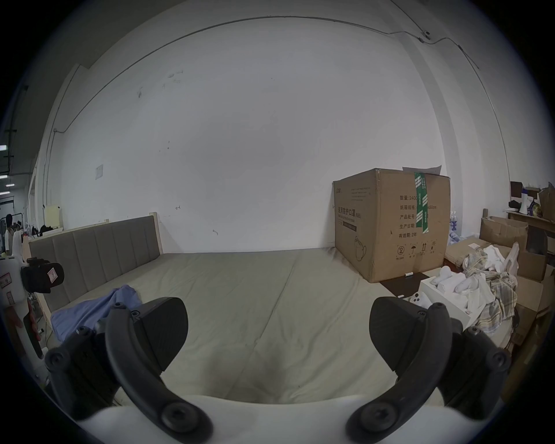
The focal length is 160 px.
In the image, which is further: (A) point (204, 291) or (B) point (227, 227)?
(B) point (227, 227)

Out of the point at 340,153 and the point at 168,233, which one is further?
the point at 168,233

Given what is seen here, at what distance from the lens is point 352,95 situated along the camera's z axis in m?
1.038

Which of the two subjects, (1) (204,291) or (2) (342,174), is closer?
(1) (204,291)

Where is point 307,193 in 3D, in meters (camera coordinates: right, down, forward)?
(0.226, -0.210, 1.188)

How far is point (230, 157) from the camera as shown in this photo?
3.819 feet

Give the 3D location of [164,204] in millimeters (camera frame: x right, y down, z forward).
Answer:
(-992, -156, 1224)

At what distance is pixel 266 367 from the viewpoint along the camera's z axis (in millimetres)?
287

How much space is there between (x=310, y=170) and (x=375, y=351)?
1131 millimetres

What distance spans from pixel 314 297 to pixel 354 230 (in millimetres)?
446

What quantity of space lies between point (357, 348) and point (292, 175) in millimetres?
1095

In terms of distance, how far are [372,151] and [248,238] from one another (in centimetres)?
122.5

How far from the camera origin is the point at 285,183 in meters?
1.182

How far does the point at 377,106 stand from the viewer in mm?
1037

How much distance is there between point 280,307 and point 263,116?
1269mm

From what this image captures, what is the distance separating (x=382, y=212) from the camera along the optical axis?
1.917ft

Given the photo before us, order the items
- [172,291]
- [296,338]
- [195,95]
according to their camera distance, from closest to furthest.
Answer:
[296,338]
[172,291]
[195,95]

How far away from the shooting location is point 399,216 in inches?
22.78

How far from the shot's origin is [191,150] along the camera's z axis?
3.801 feet

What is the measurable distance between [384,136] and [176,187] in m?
1.826

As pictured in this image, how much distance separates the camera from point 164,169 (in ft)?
3.873

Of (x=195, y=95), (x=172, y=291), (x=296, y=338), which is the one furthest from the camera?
(x=195, y=95)

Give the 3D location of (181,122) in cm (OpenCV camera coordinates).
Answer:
(-85.4, -88.5, 112.1)
